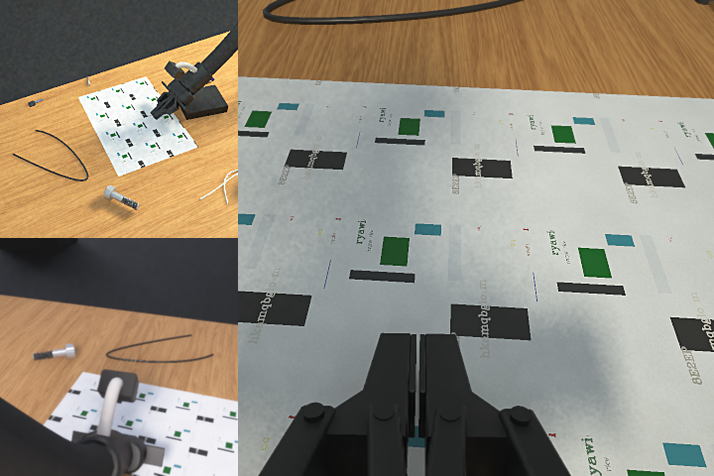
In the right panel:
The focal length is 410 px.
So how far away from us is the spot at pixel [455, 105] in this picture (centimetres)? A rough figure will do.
About 21 centimetres.
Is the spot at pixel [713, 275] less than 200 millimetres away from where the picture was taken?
Yes.
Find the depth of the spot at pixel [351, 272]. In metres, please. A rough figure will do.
About 0.14 metres.
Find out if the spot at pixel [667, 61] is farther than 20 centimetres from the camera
Yes.
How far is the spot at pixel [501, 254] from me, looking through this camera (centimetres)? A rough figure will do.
About 16 centimetres.
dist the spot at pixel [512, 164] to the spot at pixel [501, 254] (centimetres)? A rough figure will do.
About 5 centimetres.
